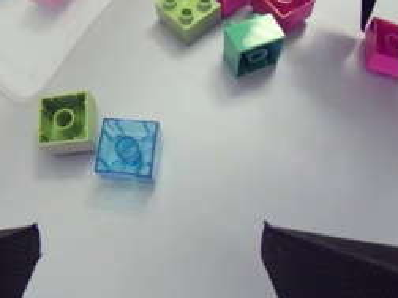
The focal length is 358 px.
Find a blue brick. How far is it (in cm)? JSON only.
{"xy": [128, 149], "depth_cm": 19.5}
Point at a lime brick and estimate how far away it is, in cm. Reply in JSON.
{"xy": [67, 122], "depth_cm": 21.5}
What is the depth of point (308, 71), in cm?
21.5
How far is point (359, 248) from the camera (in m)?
0.063
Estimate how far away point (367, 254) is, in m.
0.057
